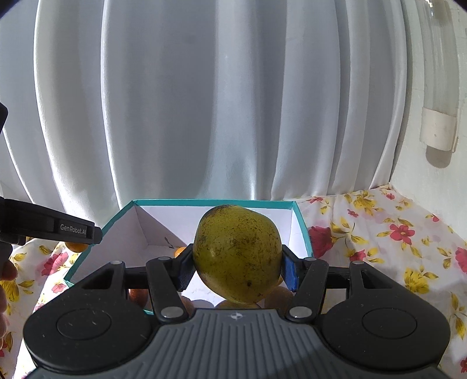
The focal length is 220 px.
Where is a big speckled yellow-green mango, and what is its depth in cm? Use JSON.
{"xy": [237, 252], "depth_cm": 10.2}
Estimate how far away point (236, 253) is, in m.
0.10
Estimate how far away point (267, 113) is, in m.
0.40
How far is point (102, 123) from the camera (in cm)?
34.6
